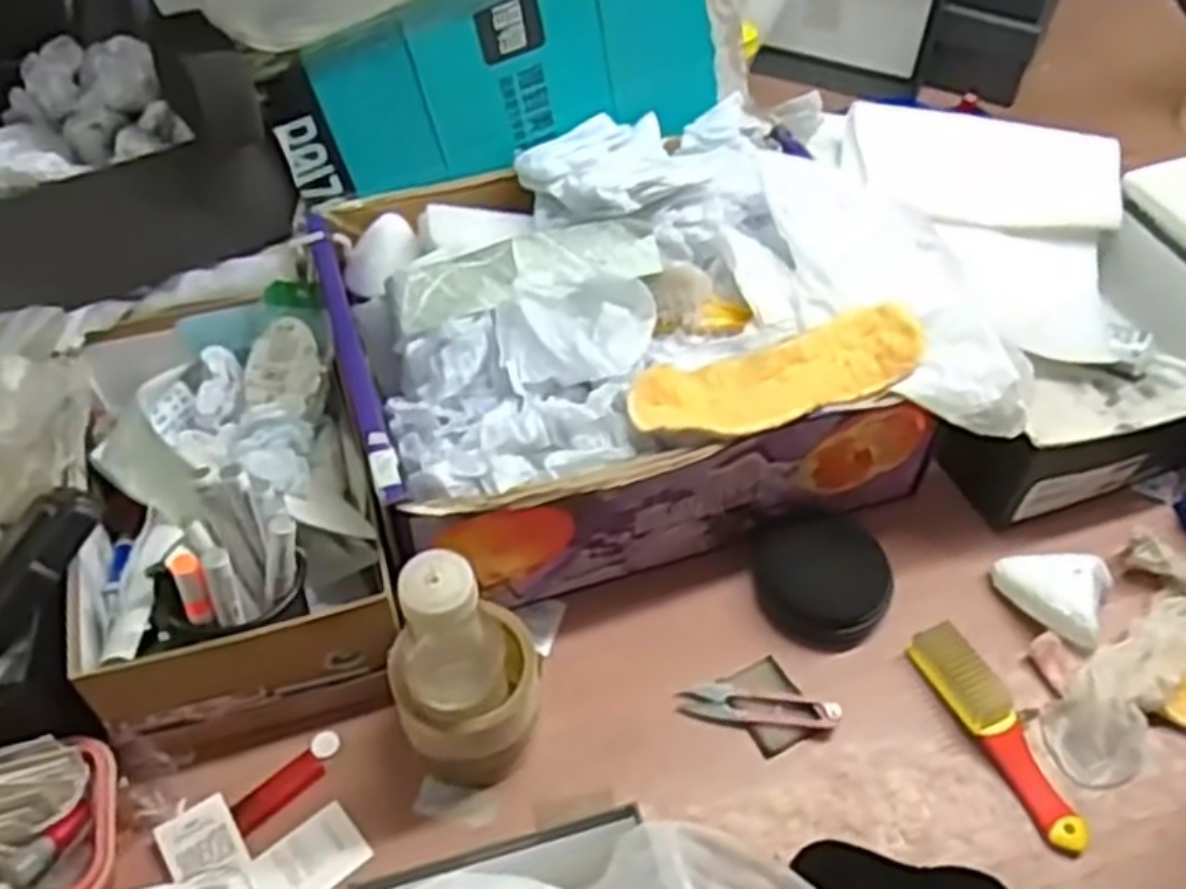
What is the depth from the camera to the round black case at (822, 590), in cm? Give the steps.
Opposite edges: (752, 582), (893, 582)
Actual span across the line of sight ~ 10.0 cm
Span in the image = 893 - 752 = 141 px
Focal length ~ 1070 px
Distance = focal length * actual span / span in the image = 1070 * 10.0 / 141 = 75.9 cm
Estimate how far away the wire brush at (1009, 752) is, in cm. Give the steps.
Opposite edges: (923, 630), (1087, 847)
Actual span across the line of sight ~ 17.5 cm
Span in the image = sqrt((1087 - 923)**2 + (847 - 630)**2) = 272 px
Distance = focal length * actual span / span in the image = 1070 * 17.5 / 272 = 68.8 cm
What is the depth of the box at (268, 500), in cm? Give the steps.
Opposite edges: (231, 319), (231, 748)
Actual span across the line of sight ~ 29.2 cm
Span in the image = 748 - 319 = 429 px
Distance = focal length * actual span / span in the image = 1070 * 29.2 / 429 = 72.8 cm
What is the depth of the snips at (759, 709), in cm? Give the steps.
Opposite edges: (675, 696), (840, 720)
Actual span across the line of sight ~ 11.0 cm
Span in the image = sqrt((840 - 675)**2 + (720 - 696)**2) = 167 px
Distance = focal length * actual span / span in the image = 1070 * 11.0 / 167 = 70.5 cm
